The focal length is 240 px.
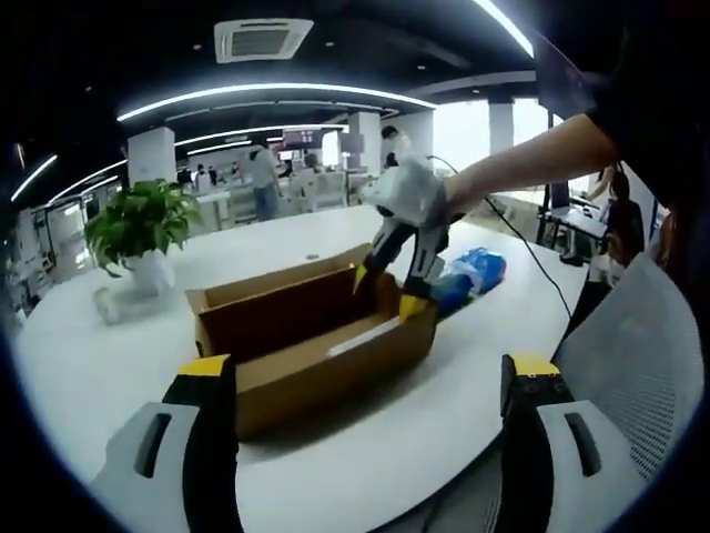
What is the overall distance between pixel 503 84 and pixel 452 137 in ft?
6.511

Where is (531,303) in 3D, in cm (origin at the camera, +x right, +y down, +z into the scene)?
(34.9, 9.6, 39.6)

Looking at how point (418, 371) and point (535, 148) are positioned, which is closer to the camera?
point (535, 148)

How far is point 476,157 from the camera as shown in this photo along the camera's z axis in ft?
15.247

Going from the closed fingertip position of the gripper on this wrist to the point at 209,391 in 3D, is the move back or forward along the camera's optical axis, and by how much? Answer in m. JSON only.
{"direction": "back", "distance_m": 0.061}

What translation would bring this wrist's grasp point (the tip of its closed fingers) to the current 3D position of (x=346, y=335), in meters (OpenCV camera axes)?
(-0.026, 0.072, 0.231)

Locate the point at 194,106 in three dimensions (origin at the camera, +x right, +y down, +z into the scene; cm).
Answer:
(-357.4, -317.7, 315.9)

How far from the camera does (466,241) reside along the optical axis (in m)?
0.750

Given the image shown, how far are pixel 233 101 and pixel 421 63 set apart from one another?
397.1 centimetres

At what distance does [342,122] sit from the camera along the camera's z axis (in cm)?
627.3

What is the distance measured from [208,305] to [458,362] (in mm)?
443

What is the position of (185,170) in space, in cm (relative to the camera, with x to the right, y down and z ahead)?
(-473.3, -230.1, 455.2)

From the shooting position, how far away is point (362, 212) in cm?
117.0

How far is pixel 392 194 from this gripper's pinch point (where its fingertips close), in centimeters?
16.7

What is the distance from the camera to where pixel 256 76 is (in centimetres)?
291.0

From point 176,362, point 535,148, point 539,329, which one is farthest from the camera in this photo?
point 539,329

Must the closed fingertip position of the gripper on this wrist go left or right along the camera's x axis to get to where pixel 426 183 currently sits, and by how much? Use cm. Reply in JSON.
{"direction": "right", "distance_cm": 6.8}

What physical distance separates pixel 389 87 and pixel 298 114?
9.340ft

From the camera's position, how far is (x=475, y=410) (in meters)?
0.215

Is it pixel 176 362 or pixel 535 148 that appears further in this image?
pixel 176 362

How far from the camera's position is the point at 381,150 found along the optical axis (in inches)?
248.34

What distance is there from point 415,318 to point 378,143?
7.015 metres

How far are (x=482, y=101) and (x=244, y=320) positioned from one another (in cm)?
601.0

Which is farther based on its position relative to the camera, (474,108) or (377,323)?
(474,108)

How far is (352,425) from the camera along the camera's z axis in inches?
8.42

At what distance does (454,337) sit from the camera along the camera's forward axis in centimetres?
34.3

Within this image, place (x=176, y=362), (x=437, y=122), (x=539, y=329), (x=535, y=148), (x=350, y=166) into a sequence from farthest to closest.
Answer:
(x=437, y=122)
(x=350, y=166)
(x=539, y=329)
(x=176, y=362)
(x=535, y=148)
